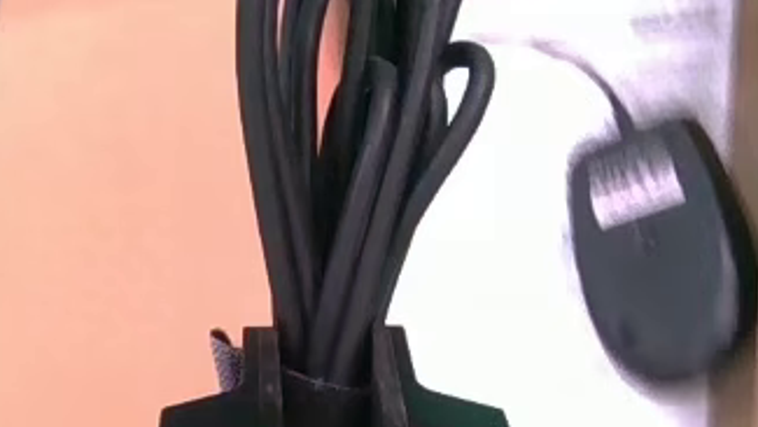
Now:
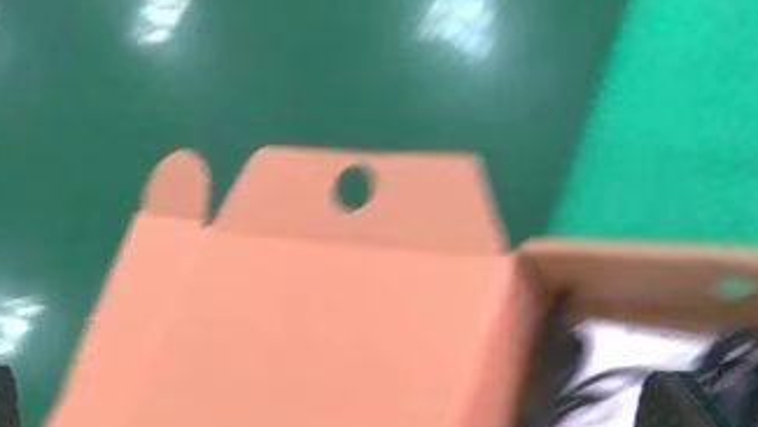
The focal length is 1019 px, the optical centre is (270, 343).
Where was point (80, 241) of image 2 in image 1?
out of view
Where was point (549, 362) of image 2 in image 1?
hidden
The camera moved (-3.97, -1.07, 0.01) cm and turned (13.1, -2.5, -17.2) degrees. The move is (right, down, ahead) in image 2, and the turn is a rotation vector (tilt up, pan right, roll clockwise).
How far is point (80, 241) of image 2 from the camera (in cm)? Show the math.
In image 1: out of view, so can't triangulate
Depth ≈ 64.7 cm
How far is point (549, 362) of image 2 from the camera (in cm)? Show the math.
In image 1: hidden, so can't triangulate
Depth ≈ 45.1 cm
